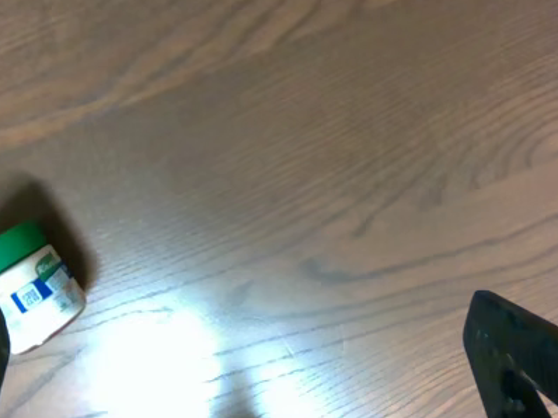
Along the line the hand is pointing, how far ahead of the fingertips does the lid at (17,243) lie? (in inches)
8.4
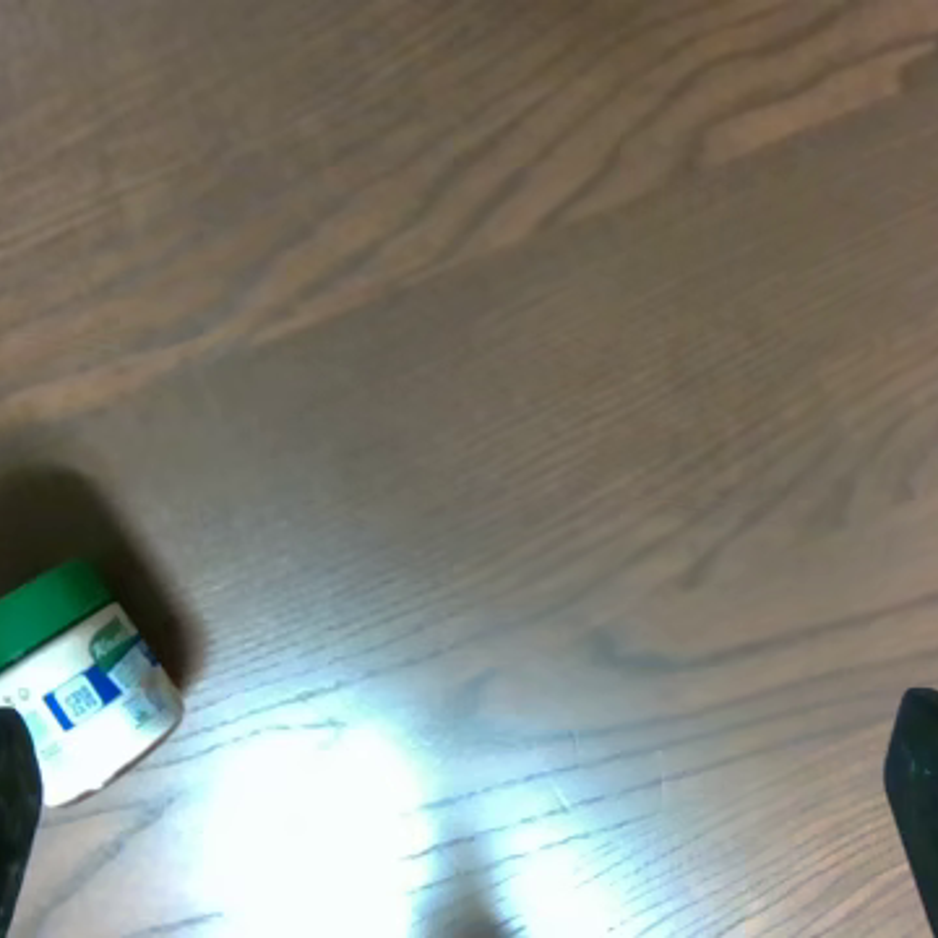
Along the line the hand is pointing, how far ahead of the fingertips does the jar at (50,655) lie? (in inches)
7.5
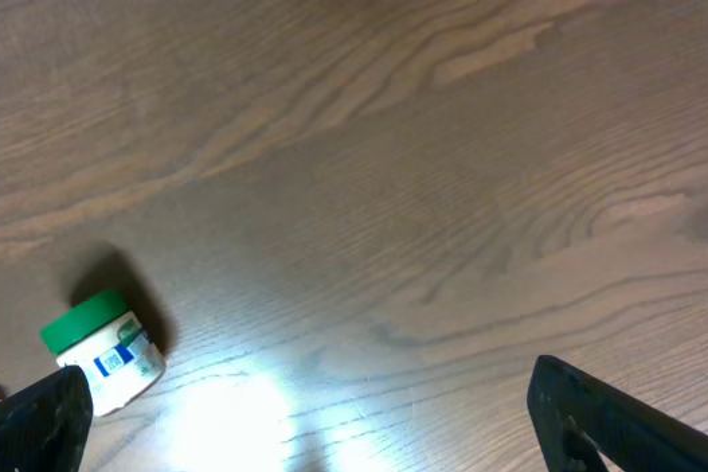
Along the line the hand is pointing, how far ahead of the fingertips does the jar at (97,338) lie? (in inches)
7.5
